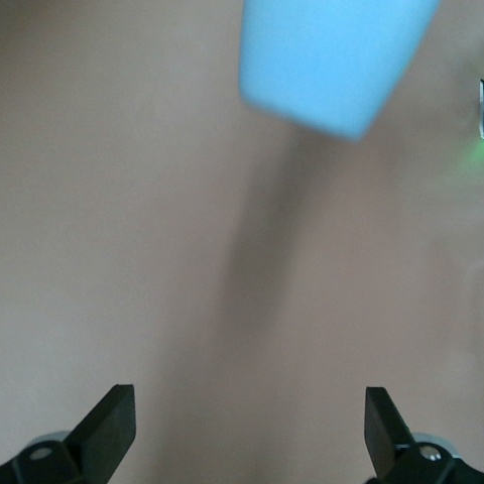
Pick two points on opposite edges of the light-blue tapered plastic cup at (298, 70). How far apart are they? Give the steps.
Real span ~ 10.5 cm
Edges: (240, 70), (404, 70)
Apparent span = 404 - 240 = 164 px
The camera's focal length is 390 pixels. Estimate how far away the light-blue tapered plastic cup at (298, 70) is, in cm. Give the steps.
Depth = focal length * real span / apparent span = 390 * 10.5 / 164 = 25.0 cm
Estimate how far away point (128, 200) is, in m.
0.49
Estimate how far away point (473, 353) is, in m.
0.62
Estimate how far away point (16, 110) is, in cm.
47.3
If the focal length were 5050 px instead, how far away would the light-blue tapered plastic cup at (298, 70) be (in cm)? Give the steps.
Depth = focal length * real span / apparent span = 5050 * 10.5 / 164 = 323.3 cm
